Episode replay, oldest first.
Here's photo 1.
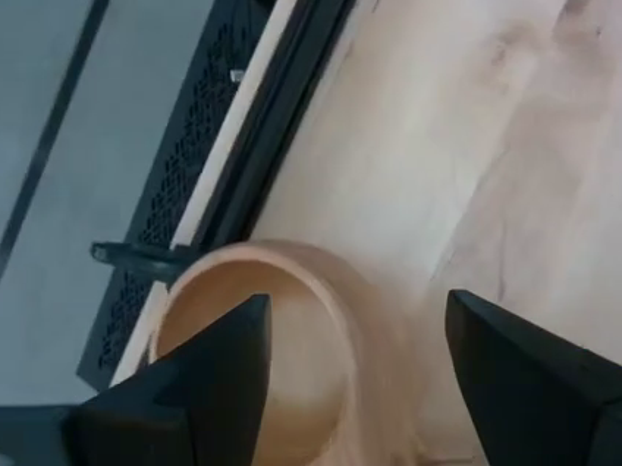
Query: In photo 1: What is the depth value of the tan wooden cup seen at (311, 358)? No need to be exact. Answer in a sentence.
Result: Seen from the camera, the tan wooden cup seen at (311, 358) lies at a depth of 232 millimeters.
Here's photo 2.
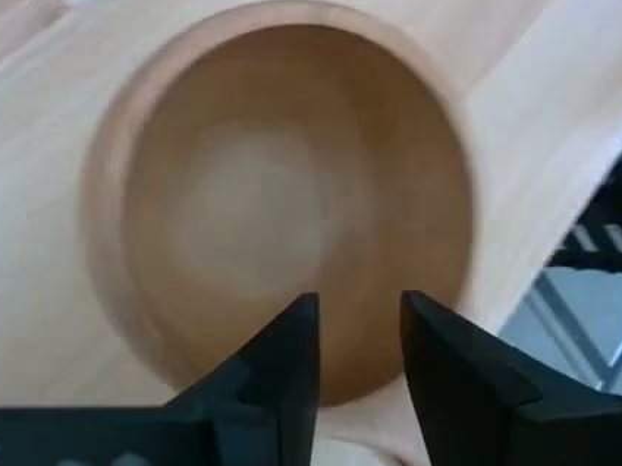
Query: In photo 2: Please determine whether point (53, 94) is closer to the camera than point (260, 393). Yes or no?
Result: no
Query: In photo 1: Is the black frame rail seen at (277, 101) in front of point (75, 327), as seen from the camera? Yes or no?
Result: yes
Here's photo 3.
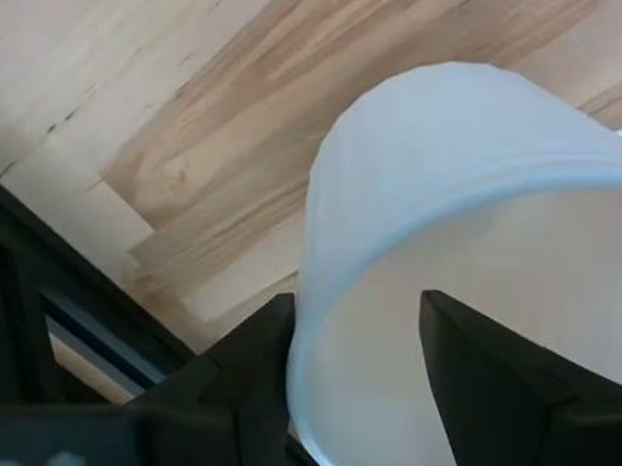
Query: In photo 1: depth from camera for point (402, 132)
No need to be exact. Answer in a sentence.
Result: In camera coordinates, point (402, 132) has a depth of 225 millimeters.
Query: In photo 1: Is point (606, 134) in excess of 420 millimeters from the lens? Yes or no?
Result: no
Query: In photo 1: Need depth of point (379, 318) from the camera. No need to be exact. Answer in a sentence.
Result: The depth of point (379, 318) is 187 millimeters.
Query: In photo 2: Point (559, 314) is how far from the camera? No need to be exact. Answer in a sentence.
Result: The distance between the camera and point (559, 314) comes out to 1598 millimeters.
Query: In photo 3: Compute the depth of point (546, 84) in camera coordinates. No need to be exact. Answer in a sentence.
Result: The estimated depth of point (546, 84) from the camera is 152 millimeters.
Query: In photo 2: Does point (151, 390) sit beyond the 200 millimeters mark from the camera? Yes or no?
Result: no
